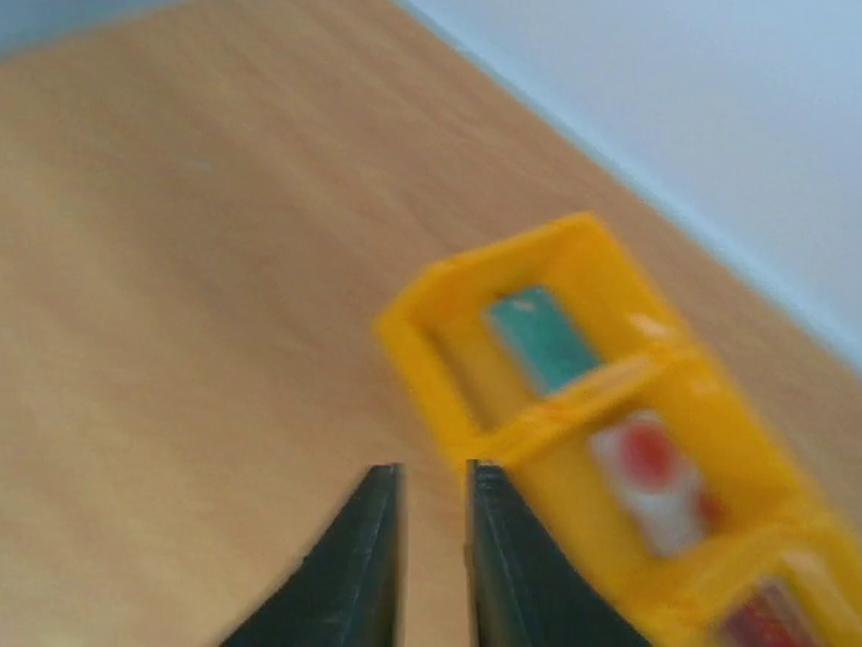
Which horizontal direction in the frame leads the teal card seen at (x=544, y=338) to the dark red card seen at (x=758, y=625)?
Right.
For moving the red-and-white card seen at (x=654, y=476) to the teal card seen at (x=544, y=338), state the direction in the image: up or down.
Up.
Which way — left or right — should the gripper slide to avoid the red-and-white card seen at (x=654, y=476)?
Left.
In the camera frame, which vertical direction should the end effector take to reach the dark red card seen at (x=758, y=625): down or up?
Down.
